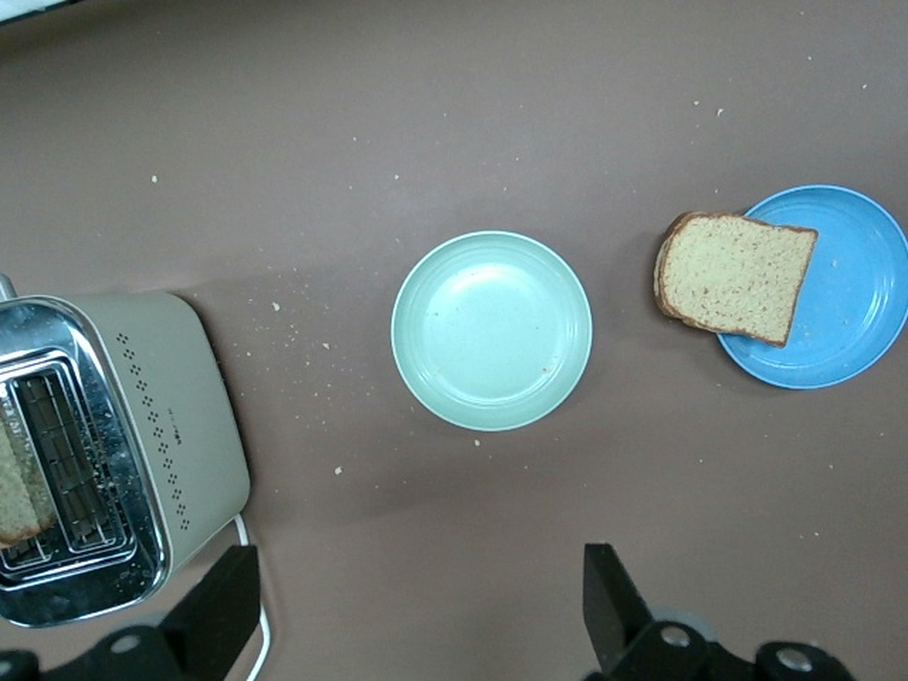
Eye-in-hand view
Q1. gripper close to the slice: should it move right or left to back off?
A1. left

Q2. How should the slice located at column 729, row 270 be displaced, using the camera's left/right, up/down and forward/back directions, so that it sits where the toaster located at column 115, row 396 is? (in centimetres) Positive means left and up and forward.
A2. [50, -11, -10]

